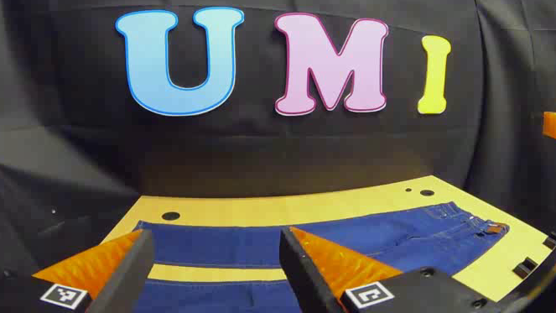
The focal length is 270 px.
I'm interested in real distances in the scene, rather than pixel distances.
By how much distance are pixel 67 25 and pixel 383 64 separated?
950mm

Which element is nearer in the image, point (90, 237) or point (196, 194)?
point (90, 237)

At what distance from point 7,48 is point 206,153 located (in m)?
0.781

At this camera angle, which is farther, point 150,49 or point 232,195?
point 232,195

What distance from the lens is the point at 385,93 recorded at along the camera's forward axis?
783 millimetres

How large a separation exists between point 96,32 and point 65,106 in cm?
27.3

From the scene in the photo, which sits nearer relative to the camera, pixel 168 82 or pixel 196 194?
pixel 168 82

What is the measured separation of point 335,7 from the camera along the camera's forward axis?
641 mm

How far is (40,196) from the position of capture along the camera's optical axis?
1.920 feet

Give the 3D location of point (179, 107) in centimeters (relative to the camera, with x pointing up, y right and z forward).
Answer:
(14.3, -25.9, 66.4)

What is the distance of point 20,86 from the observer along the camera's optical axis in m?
0.517

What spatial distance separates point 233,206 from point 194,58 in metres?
0.522

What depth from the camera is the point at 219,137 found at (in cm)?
74.4

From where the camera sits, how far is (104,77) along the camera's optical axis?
58.5 centimetres

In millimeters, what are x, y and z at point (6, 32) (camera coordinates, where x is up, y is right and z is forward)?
(405, -836, 418)

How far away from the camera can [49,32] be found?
0.476m

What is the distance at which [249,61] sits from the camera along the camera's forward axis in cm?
65.6
